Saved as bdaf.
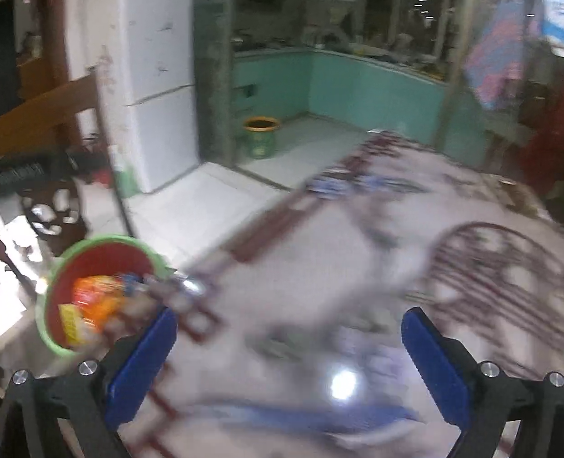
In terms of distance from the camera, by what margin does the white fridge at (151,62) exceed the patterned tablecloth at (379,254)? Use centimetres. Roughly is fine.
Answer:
Roughly 86 centimetres.
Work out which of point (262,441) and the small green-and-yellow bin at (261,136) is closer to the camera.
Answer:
Point (262,441).
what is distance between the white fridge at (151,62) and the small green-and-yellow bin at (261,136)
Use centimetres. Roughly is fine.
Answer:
Roughly 94 centimetres.
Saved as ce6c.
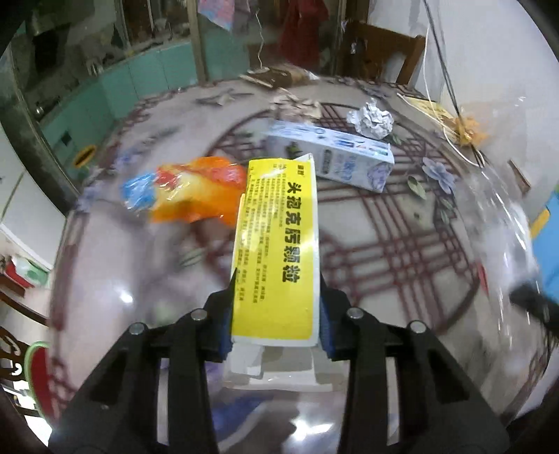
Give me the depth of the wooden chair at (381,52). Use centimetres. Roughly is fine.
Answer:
Roughly 58 centimetres.
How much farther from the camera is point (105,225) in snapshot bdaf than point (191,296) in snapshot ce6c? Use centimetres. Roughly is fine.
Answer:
127 centimetres.
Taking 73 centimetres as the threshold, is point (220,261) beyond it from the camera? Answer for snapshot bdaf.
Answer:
No.
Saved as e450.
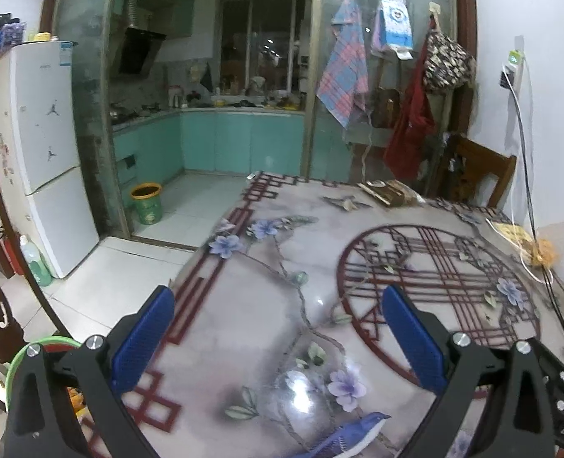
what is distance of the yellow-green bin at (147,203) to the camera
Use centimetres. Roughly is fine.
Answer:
Roughly 174 centimetres.
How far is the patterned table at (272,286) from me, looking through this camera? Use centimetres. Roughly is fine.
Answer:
Roughly 37 centimetres.
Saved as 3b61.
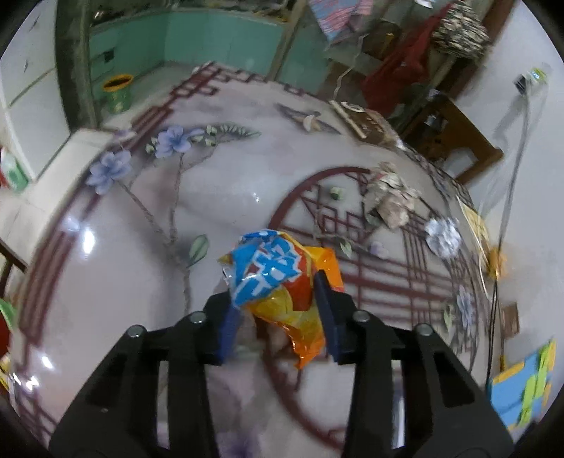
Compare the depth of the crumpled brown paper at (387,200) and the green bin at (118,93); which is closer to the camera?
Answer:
The crumpled brown paper.
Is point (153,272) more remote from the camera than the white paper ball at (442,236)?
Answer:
No.
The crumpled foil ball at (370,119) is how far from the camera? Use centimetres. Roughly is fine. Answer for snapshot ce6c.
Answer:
Roughly 28 centimetres.
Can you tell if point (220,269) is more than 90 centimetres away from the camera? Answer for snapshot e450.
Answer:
No.
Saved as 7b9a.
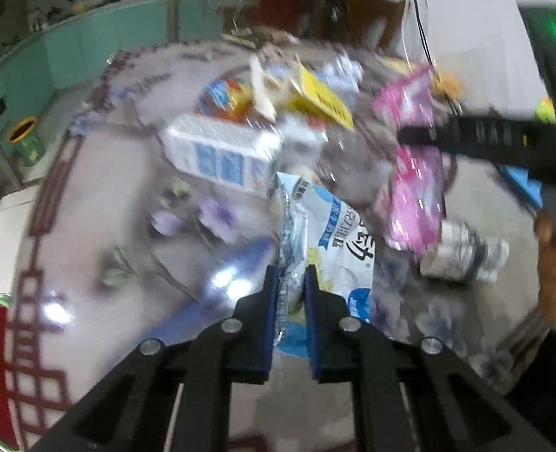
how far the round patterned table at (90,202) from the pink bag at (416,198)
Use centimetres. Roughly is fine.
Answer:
Roughly 31 centimetres.
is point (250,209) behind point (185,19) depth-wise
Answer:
No.
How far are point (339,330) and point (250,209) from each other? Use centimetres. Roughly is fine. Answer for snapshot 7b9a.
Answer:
Roughly 19 centimetres.
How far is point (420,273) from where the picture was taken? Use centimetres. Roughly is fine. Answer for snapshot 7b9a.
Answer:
Roughly 23 centimetres.
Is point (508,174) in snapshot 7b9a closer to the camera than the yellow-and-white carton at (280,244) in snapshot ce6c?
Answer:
No.
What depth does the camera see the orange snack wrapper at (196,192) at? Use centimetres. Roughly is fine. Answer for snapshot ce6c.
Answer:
Roughly 18 centimetres.
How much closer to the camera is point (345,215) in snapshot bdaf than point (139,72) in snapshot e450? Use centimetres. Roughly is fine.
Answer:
163 centimetres.
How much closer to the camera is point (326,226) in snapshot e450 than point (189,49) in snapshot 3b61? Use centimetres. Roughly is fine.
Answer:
116 centimetres.
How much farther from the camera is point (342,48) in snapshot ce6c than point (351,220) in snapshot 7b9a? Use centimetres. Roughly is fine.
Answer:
59 centimetres.
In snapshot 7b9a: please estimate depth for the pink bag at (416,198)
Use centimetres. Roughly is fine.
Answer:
Roughly 15 centimetres.
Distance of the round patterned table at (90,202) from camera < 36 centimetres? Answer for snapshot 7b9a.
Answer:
Yes.
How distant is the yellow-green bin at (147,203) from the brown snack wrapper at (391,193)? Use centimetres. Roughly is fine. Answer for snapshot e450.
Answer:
Roughly 172 centimetres.
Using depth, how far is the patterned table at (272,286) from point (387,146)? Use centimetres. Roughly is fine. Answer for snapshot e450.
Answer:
Roughly 94 centimetres.
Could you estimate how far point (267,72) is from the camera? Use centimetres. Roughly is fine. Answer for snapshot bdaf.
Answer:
Roughly 204 centimetres.
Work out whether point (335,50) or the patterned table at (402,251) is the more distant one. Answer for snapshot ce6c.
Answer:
Point (335,50).
